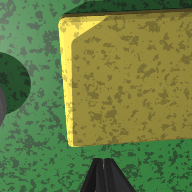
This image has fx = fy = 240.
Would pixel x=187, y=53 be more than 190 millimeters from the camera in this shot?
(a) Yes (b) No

(b)

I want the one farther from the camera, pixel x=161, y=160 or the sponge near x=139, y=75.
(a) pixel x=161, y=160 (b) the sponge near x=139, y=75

(a)

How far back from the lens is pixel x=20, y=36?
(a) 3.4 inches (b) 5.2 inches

(b)

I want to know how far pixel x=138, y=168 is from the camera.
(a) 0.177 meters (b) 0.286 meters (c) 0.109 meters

(a)

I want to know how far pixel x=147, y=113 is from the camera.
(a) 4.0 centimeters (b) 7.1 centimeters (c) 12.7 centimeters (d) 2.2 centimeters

(c)

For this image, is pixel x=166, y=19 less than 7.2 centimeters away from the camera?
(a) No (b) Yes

(a)

